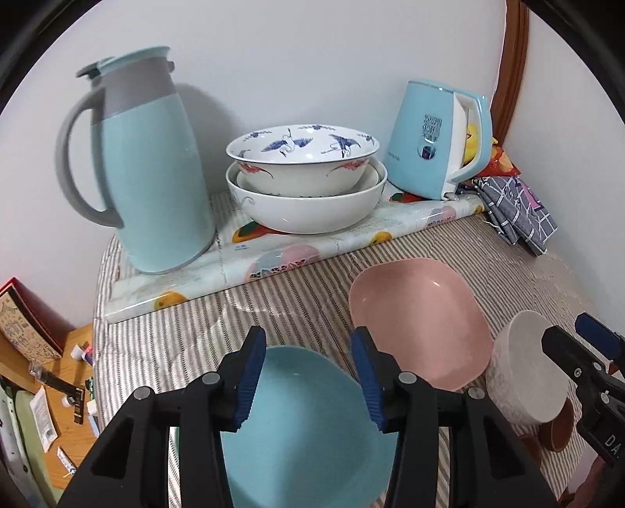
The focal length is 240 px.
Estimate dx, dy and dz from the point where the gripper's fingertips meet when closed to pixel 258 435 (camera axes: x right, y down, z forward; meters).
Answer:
(-0.040, 0.093, 0.023)

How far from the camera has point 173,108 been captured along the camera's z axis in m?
0.156

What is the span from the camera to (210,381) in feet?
0.239

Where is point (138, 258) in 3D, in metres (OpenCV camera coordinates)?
(-0.193, -0.015, 0.223)

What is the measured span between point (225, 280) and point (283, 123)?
253mm

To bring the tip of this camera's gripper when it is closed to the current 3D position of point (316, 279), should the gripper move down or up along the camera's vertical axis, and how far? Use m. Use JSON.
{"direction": "up", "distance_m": 0.027}

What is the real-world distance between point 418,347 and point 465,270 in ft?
0.481

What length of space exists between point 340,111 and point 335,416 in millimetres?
416

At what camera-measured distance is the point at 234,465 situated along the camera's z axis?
0.444 ft

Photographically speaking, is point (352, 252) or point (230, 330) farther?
point (352, 252)

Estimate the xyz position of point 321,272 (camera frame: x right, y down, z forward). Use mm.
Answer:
(14, 0, 265)

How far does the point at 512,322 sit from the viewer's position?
163 mm

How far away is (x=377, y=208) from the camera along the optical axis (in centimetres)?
33.5

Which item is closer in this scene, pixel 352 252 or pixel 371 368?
pixel 371 368

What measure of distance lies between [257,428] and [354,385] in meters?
0.084

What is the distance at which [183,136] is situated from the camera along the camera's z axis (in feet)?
0.595

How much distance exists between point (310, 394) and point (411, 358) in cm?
10.4

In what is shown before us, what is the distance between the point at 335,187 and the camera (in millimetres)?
227

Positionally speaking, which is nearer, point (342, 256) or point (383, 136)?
point (342, 256)

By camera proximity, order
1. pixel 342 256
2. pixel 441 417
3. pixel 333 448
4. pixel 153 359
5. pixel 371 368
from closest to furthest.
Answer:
pixel 441 417 → pixel 371 368 → pixel 333 448 → pixel 153 359 → pixel 342 256

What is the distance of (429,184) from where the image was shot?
0.342m

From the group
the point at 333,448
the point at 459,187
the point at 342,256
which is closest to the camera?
the point at 333,448

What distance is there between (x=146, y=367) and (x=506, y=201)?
57.5cm

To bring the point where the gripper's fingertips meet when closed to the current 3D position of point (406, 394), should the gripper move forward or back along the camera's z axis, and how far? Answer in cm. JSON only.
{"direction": "back", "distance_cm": 6.4}

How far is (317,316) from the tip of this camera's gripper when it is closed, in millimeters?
101

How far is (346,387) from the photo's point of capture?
6.33 inches

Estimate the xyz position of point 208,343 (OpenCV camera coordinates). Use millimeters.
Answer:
(-94, 67, 204)
